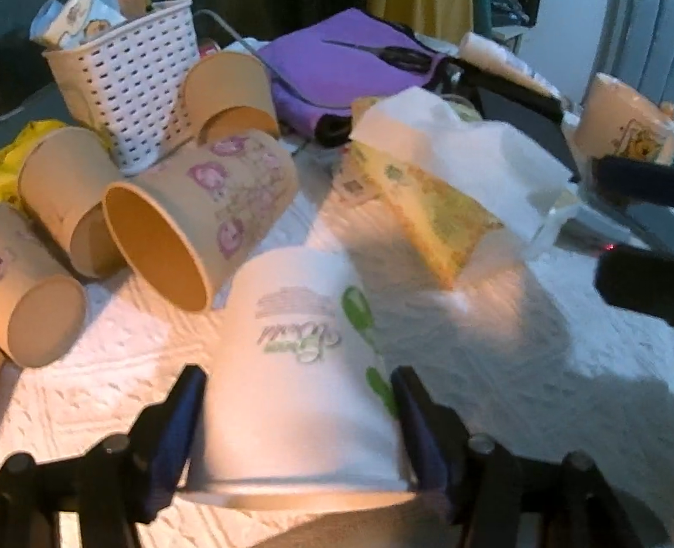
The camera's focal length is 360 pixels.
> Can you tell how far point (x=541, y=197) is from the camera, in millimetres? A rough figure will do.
Roughly 152 mm.
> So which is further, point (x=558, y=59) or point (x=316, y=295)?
Point (x=558, y=59).
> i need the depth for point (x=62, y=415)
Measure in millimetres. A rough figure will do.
Roughly 125 mm.
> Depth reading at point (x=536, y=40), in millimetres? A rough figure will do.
Roughly 1176 mm.
